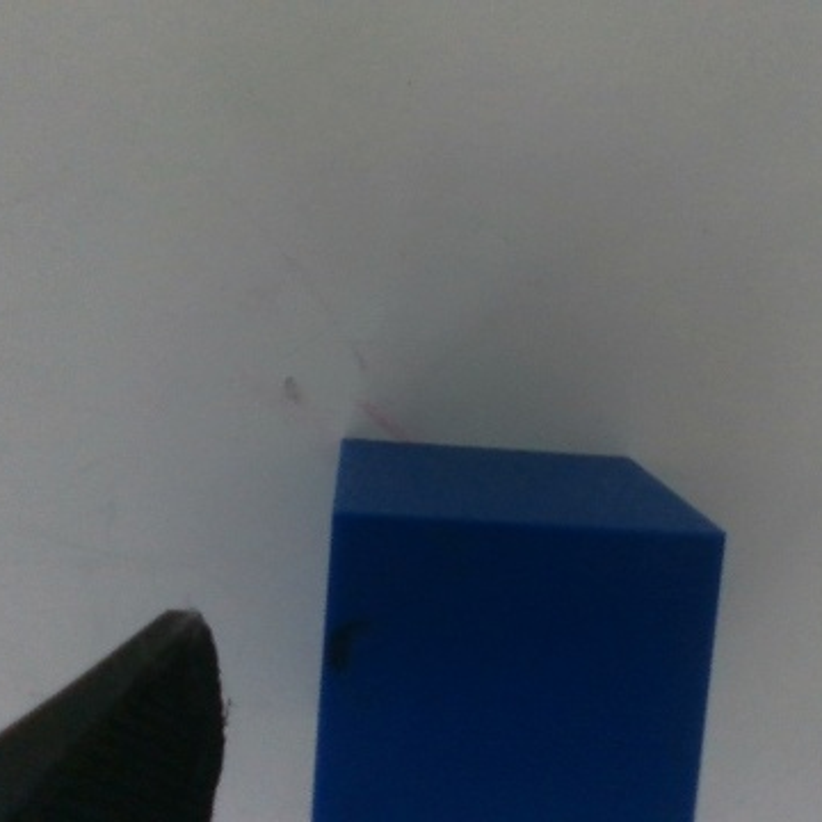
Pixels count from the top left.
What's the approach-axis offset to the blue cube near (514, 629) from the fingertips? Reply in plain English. Moving straight along its axis, the tool tip reaches the level of the blue cube near (514, 629) after 0.01 m.
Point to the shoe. This photo doesn't show any shoe.
